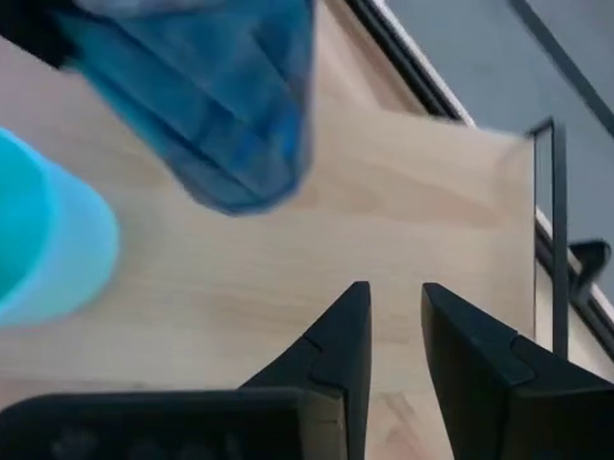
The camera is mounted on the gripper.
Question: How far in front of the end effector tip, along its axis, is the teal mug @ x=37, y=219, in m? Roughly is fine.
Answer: 0.12

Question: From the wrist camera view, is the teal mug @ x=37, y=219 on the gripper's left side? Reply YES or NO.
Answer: YES

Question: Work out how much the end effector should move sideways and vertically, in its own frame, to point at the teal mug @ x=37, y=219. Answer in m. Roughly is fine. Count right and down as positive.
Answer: [-0.20, 0.02]

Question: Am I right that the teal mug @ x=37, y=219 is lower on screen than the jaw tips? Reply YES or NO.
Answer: NO

